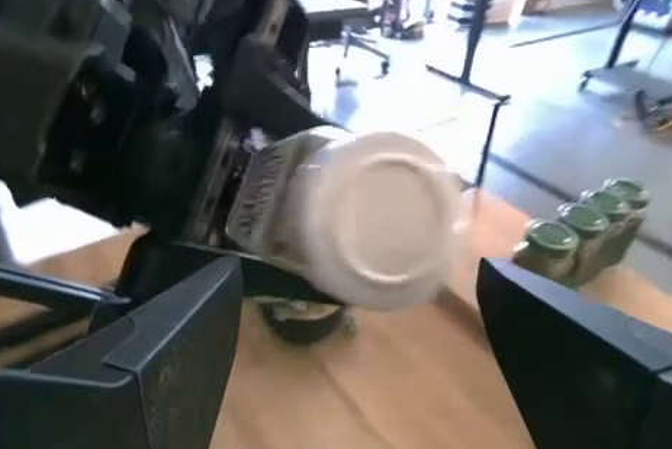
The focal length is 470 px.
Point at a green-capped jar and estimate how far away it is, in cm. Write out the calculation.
Location: (546, 250)
Edges: (524, 239), (572, 257)
Size in the image = sqrt((572 - 524)**2 + (257 - 239)**2) = 51 px
Actual size ~ 4.5 cm
Distance from the camera = focal length * actual size / size in the image = 470 * 4.5 / 51 = 41.5 cm
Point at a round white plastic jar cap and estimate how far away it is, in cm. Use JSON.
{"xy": [375, 195], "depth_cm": 13.8}
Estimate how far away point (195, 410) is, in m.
0.077
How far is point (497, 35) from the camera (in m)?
4.307
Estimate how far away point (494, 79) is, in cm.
340.6
